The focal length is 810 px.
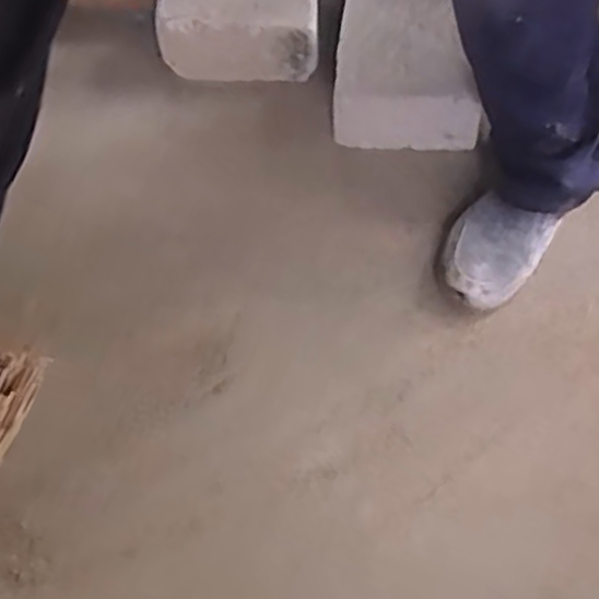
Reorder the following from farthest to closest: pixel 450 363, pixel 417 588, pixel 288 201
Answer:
pixel 288 201, pixel 450 363, pixel 417 588

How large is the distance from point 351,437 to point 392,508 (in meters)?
0.086

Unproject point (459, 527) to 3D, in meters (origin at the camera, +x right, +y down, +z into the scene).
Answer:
(0.159, 0.226, 0.801)

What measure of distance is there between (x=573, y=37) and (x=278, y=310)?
42.1cm

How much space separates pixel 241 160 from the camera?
1023 millimetres

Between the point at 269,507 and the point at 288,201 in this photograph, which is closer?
the point at 269,507

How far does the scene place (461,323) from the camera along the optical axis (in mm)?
905

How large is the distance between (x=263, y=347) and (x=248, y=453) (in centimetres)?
12.0

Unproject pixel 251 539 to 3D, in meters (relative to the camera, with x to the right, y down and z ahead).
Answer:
(-0.047, 0.240, 0.815)

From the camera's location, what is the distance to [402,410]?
856 millimetres

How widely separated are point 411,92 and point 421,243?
17.5 cm

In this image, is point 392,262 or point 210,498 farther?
point 392,262

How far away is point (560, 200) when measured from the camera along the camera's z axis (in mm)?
866

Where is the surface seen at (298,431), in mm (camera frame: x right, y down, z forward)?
(0, 140, 865)

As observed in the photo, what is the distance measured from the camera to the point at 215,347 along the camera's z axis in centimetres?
90.6

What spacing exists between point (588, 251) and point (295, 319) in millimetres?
348

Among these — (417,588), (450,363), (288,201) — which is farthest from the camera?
(288,201)

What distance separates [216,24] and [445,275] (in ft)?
1.364

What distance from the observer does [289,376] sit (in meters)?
0.893

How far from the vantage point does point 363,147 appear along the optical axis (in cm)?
101.3

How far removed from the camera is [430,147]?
1.002m

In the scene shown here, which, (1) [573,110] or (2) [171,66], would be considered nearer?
(1) [573,110]

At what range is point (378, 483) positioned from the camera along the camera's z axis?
824 millimetres
